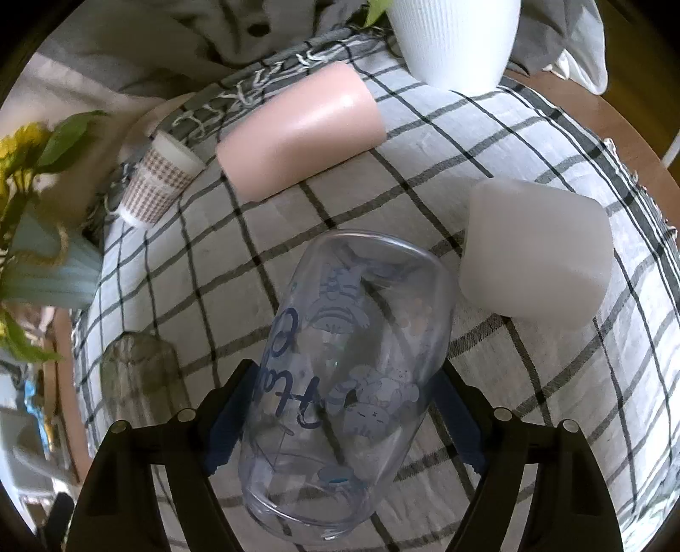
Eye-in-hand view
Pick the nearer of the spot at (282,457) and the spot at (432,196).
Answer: spot at (282,457)
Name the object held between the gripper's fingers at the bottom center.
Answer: A clear cup.
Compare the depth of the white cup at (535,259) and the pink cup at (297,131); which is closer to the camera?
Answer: white cup
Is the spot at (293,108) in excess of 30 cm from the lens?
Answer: No
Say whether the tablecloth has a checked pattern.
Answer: Yes, it does.
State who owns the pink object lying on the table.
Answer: Can't tell from the photo.
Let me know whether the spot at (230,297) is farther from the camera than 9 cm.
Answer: Yes
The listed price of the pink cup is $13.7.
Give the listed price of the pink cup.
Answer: The listed price of the pink cup is $13.7.
